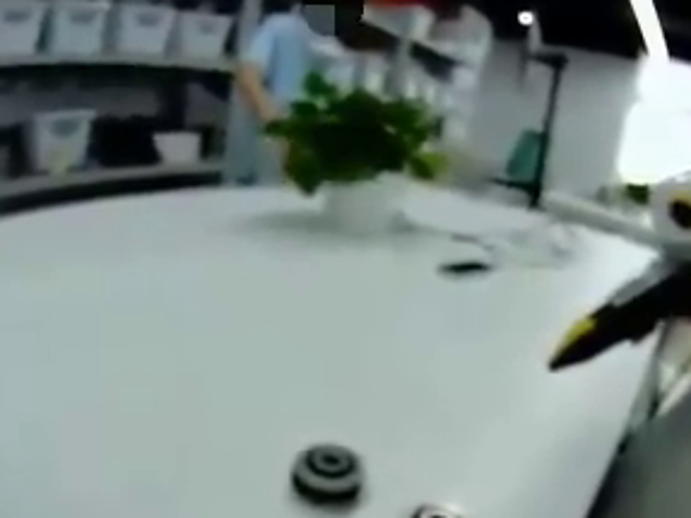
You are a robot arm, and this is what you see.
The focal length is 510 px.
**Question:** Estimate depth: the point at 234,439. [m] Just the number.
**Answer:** 0.32

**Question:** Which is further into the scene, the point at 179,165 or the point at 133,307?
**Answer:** point at 179,165

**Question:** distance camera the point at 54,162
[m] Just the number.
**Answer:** 2.07

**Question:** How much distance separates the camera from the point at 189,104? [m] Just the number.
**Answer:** 2.86

